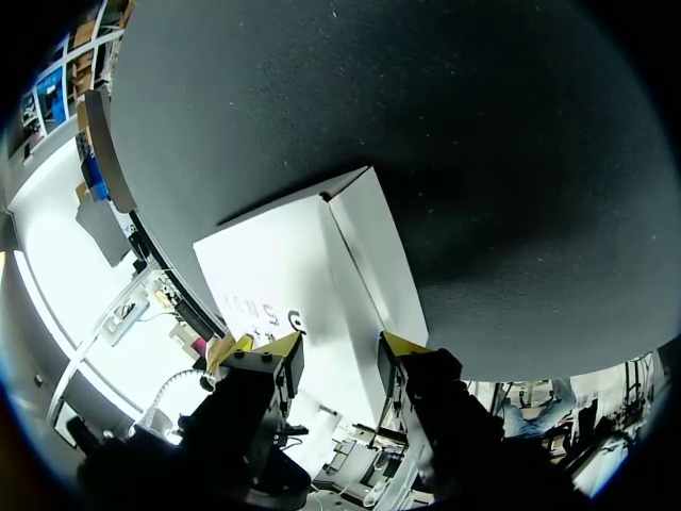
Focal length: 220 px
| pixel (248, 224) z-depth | 11.3 cm |
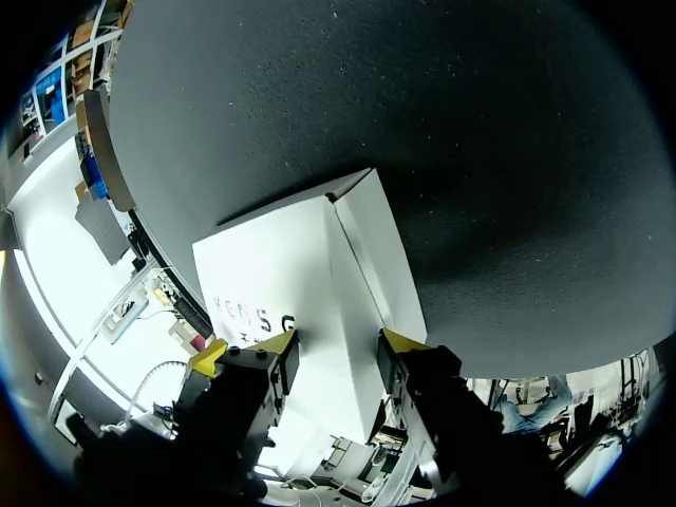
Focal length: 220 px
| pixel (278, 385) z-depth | 7.4 cm |
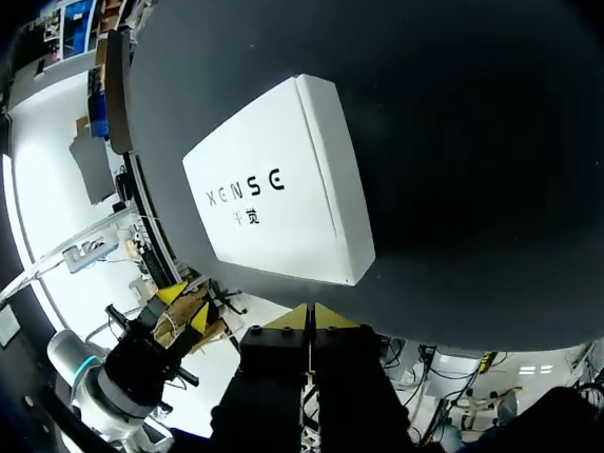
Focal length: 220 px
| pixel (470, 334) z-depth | 13.2 cm |
